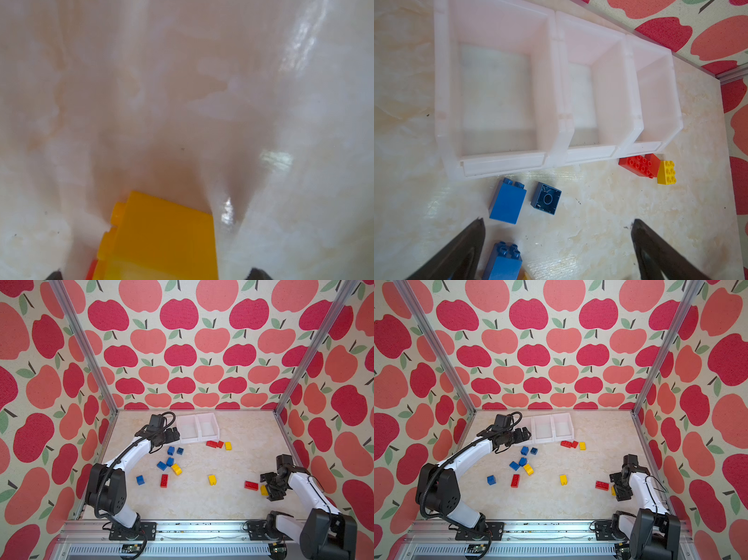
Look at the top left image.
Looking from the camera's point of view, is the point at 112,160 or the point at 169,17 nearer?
the point at 169,17

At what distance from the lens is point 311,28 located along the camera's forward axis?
76 millimetres

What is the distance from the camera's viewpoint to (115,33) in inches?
2.99

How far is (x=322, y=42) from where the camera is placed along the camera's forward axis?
78mm

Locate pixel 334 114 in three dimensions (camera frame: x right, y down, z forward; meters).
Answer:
(0.048, -0.007, 0.087)

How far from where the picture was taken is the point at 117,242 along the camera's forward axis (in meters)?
0.079

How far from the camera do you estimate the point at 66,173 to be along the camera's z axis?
99 millimetres

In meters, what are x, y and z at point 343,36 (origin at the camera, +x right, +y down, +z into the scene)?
(0.044, -0.028, 0.077)

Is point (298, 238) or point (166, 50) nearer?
point (166, 50)

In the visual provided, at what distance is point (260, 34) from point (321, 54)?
0.019m

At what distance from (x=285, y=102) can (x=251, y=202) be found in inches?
1.61

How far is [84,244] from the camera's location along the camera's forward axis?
0.119m

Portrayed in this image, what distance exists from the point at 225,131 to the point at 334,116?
3.5cm

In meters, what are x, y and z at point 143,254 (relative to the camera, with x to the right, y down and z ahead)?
(-0.015, 0.037, 0.079)

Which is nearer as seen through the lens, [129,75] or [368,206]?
[129,75]

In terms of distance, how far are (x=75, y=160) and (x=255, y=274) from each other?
0.284 feet

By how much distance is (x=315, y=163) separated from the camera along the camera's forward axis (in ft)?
0.313

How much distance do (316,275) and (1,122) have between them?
6.24 inches

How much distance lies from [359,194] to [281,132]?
0.041 m

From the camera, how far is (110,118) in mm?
88

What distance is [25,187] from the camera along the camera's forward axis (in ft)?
0.339
